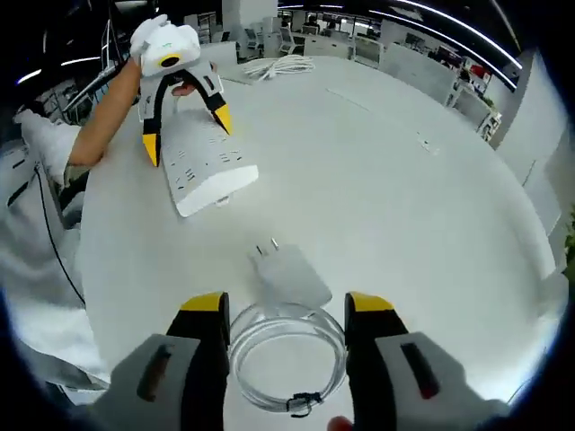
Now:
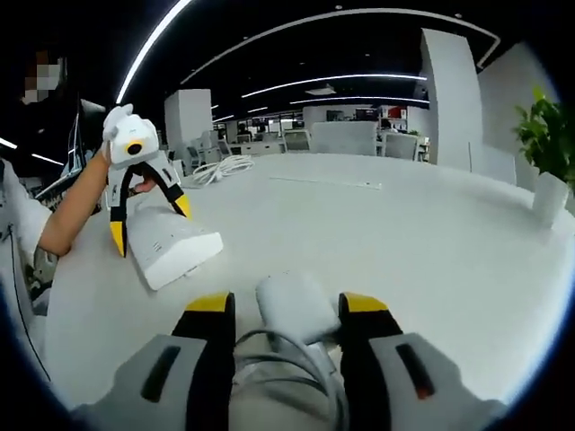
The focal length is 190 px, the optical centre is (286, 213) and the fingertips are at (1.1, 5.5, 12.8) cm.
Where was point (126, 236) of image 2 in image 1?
[161, 148]
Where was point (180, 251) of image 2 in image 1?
[212, 185]
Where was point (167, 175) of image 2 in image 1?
[209, 83]
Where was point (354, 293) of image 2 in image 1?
[361, 293]
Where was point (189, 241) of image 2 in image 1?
[223, 176]
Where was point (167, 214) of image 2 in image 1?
[206, 124]
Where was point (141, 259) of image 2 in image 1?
[173, 184]
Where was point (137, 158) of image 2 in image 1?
[173, 68]
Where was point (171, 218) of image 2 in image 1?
[209, 131]
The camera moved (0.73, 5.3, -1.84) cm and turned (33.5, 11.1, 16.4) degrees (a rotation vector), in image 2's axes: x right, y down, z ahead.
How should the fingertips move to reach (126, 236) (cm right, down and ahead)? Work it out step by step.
Match in image 1: (161, 148)
Lens distortion: too large to triangulate
Estimated depth ≈ 19.8 cm
Right of the camera ≈ -23.1 cm
Down from the camera ≈ 3.4 cm
Offset = (right, down, depth) - fingertips = (-23.1, 3.4, 19.8) - (1.1, 5.5, 12.8) = (-24.2, -2.1, 7.0) cm
If I closed now, would that point be between the fingertips? no
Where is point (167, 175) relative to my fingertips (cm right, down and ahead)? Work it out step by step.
Match in image 1: (209, 83)
Lens distortion: too large to triangulate
Estimated depth ≈ 24.1 cm
Right of the camera ≈ -18.0 cm
Down from the camera ≈ -5.7 cm
Offset = (right, down, depth) - fingertips = (-18.0, -5.7, 24.1) - (1.1, 5.5, 12.8) = (-19.1, -11.2, 11.3) cm
If I closed now, would that point be between the fingertips? no
